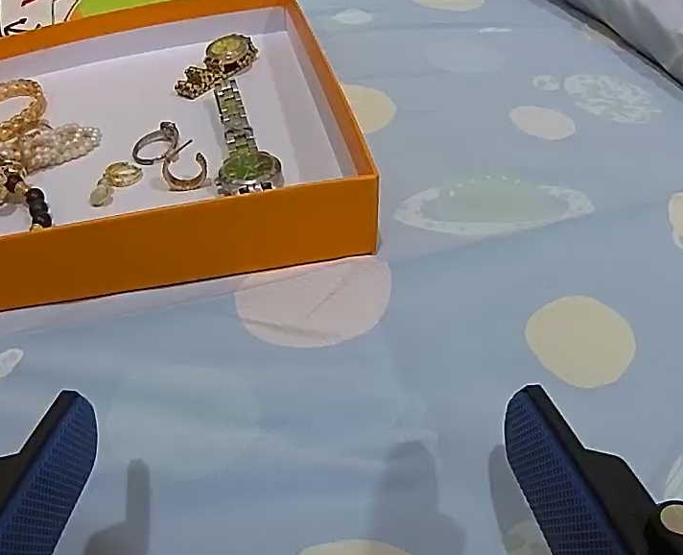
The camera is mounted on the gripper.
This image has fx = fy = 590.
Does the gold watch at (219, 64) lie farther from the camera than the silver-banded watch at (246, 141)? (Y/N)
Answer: Y
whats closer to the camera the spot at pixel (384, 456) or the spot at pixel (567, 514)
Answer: the spot at pixel (567, 514)
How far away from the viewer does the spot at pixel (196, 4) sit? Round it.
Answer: approx. 32 cm
